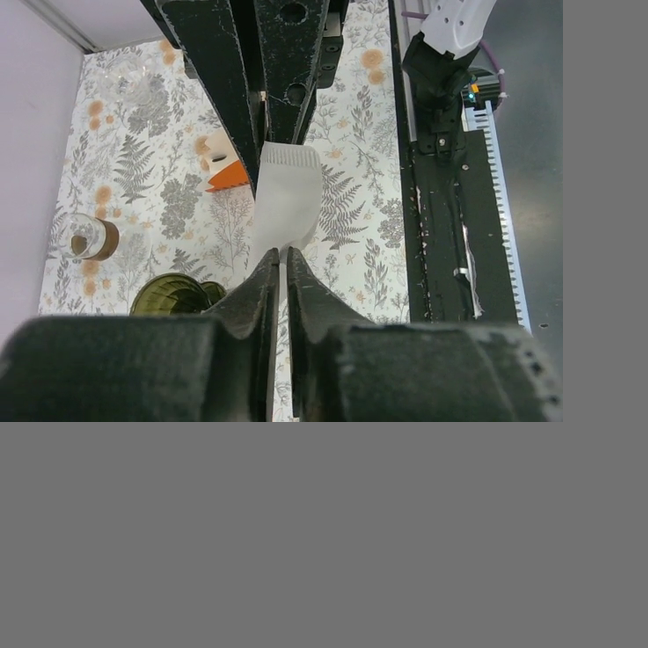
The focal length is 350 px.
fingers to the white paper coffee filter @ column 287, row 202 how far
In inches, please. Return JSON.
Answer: {"result_in": 0.9}
